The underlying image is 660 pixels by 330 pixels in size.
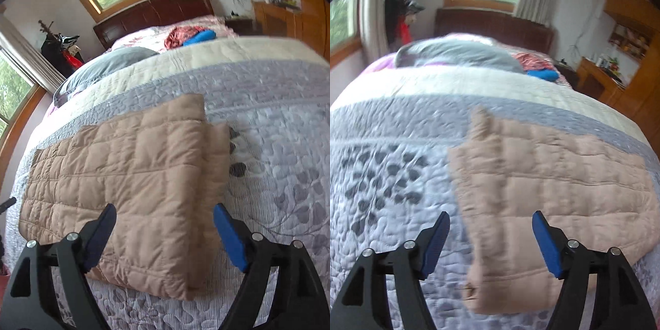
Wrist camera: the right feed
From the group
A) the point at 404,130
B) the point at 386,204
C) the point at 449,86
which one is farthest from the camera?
the point at 449,86

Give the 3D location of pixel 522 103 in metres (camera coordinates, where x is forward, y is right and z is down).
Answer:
(0.365, 0.069, -0.155)

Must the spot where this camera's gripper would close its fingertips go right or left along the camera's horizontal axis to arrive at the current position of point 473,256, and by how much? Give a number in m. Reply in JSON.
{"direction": "left", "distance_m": 0.023}

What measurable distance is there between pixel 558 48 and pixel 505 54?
2.06m

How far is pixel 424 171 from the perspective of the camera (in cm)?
21.7

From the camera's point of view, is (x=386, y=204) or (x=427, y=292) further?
(x=386, y=204)

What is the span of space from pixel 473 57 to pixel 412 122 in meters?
0.56

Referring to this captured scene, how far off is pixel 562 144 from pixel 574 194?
101 millimetres

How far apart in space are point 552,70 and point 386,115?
1495mm

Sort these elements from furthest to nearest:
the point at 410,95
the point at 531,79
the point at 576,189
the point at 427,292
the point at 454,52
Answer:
1. the point at 454,52
2. the point at 531,79
3. the point at 410,95
4. the point at 576,189
5. the point at 427,292

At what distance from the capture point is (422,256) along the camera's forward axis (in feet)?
0.21

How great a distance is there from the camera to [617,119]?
51.6cm

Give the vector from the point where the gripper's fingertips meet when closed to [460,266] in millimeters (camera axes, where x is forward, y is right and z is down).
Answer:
(29, -39, 82)

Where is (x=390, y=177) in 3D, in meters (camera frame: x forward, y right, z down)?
(0.199, -0.160, 0.017)

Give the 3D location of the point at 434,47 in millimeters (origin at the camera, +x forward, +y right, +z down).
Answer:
(578, -296, -598)

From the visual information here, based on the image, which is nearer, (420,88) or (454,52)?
(420,88)

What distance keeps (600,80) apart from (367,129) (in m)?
2.66

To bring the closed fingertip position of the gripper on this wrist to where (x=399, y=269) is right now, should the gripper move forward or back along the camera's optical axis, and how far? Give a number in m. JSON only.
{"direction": "back", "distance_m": 0.079}

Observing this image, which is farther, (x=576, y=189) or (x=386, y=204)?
(x=576, y=189)

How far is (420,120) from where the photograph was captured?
0.27 m

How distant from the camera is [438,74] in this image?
0.40 metres

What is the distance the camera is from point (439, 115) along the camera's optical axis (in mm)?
287

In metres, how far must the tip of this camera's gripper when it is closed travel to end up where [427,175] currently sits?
0.13

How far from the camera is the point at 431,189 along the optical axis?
0.20 meters

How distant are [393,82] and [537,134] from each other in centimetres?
42.6

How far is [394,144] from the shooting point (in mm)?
230

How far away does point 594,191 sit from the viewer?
0.22 metres
